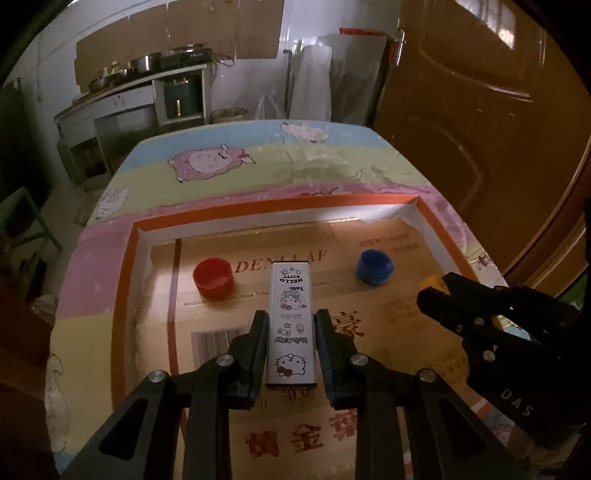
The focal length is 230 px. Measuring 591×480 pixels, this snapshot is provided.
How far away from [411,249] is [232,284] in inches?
6.94

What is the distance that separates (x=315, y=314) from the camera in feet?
0.392

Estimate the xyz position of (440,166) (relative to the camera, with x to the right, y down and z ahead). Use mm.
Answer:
(466, -288, 560)

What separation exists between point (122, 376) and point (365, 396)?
0.142 metres

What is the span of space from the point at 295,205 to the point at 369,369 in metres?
0.159

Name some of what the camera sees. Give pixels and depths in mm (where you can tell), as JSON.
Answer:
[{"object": "brown panelled door", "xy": [480, 111]}, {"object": "white wall", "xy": [240, 78], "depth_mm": 1321}, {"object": "white counter", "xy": [122, 96]}]

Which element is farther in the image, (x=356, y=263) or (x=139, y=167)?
(x=139, y=167)

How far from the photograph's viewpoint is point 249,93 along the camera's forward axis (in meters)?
1.443

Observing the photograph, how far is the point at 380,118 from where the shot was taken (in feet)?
2.745

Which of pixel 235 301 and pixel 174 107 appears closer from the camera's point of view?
pixel 235 301

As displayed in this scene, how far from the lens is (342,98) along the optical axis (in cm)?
120.4

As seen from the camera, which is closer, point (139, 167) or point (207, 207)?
point (207, 207)

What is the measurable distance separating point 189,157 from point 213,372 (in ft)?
1.086

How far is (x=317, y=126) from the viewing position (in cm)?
41.4

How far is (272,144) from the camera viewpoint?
0.334 m

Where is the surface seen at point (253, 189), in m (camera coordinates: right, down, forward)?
(-0.046, -0.080, 0.254)

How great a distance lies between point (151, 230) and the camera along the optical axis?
0.175m

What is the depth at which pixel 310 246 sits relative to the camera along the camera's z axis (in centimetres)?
20.3
